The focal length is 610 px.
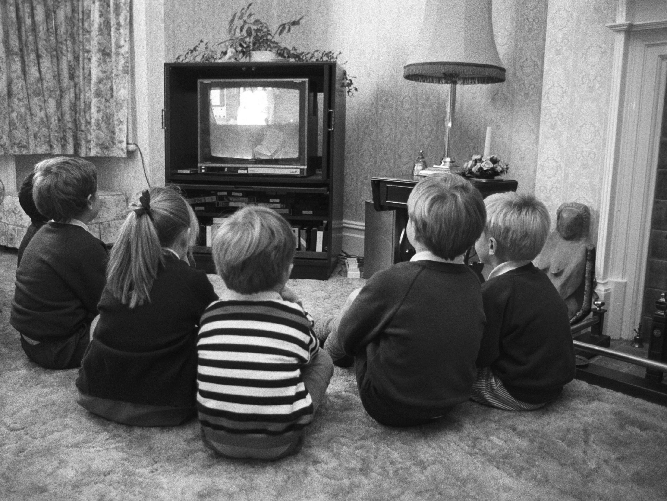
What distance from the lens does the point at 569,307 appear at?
258 cm

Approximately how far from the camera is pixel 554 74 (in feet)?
8.69

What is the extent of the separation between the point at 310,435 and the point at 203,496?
367 mm

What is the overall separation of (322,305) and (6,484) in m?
1.77

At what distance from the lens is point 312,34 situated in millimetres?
4165

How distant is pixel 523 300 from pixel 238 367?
79 cm

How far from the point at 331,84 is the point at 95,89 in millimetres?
1877

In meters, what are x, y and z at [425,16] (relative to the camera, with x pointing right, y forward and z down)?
(0.46, 3.04, -1.17)

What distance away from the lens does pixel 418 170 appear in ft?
11.1

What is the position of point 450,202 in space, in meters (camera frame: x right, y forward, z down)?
(0.29, 1.52, -0.12)

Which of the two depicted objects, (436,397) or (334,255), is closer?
(436,397)

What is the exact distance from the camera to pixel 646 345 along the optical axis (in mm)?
2562

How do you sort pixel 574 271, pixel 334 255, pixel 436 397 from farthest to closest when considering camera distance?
pixel 334 255, pixel 574 271, pixel 436 397

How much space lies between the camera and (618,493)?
135 centimetres

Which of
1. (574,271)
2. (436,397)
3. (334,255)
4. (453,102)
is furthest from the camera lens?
(334,255)

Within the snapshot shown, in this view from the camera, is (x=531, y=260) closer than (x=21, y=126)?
Yes

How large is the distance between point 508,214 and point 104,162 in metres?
3.73

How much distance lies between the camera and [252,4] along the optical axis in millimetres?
3914

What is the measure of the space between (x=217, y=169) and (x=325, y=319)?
69.4 inches

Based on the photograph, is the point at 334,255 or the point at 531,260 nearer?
the point at 531,260

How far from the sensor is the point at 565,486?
1378mm

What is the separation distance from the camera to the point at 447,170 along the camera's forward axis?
3.16 metres

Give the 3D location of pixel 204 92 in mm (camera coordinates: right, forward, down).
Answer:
(-756, 3565, -923)
